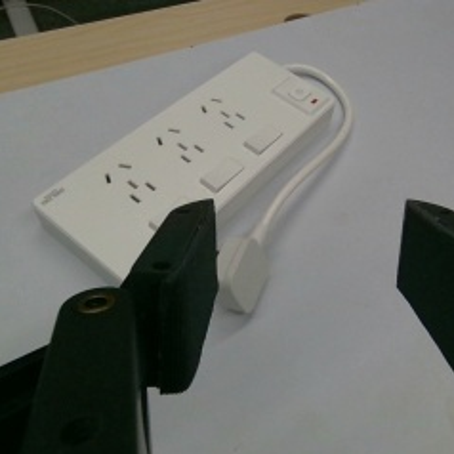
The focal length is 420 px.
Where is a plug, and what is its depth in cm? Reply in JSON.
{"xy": [243, 264], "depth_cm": 22.9}
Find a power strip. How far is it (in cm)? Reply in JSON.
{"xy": [208, 149], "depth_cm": 27.9}
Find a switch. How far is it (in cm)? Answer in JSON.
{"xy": [227, 168], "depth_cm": 27.1}
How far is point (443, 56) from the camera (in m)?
0.420
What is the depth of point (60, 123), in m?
0.307
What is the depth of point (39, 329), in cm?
22.7
